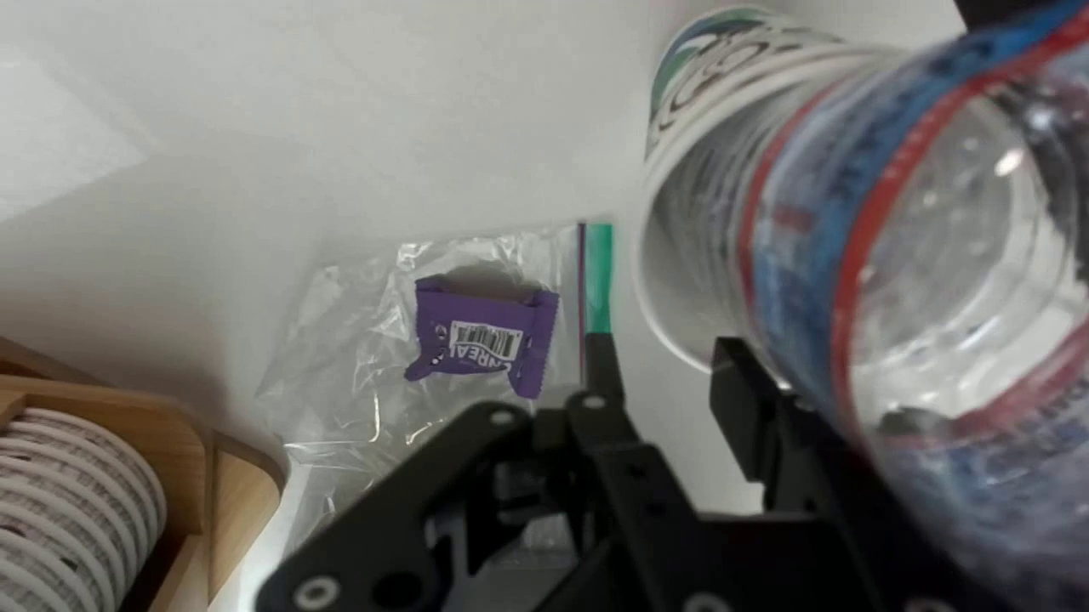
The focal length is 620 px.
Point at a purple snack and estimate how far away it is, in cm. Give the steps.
Position in the image: (481, 334)
Opposite edges: (416, 328), (548, 345)
Size in the image = √((548 - 416)² + (345 - 328)²) = 133 px
Real size ≈ 5.9 cm
Depth = focal length × real size / size in the image = 620 × 5.9 / 133 = 27.5 cm
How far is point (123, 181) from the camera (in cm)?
24.0
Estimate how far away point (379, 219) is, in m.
0.26
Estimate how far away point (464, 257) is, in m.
0.27
